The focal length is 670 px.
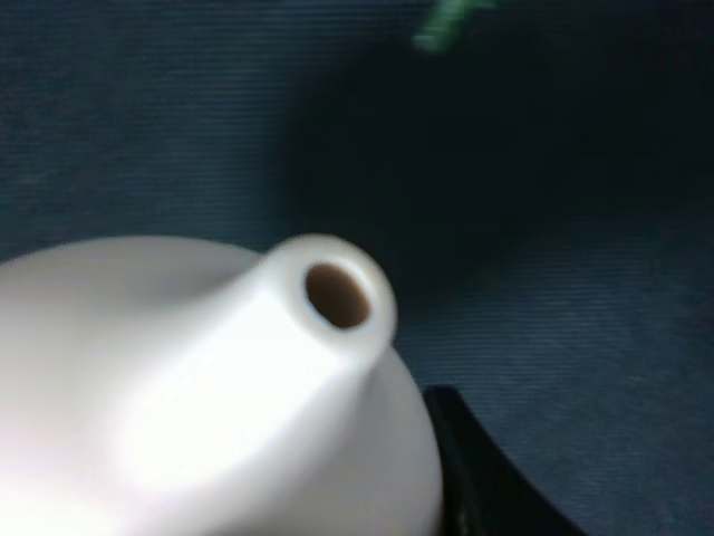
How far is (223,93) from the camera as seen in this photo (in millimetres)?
194

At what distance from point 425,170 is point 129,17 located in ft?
0.31

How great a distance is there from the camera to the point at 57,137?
7.74 inches

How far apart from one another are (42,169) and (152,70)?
44mm

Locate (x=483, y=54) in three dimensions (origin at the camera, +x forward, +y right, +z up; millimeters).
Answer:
(195, 35, 62)

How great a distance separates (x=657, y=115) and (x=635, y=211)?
0.03 metres

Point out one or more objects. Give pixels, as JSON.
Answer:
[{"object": "spout", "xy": [338, 296]}, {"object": "teapot", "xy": [202, 392]}]

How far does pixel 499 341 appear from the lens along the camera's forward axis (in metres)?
0.22

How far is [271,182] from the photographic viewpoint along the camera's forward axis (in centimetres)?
20.4

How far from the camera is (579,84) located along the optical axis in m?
0.20

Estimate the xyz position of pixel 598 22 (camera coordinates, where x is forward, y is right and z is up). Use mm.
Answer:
(194, 67, 71)

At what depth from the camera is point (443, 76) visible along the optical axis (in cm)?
19.7

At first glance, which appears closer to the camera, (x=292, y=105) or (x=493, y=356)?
(x=292, y=105)

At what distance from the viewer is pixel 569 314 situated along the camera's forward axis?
0.22m

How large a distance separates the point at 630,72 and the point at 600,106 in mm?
12

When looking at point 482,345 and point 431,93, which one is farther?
point 482,345

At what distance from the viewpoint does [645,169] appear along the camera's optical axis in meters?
0.21
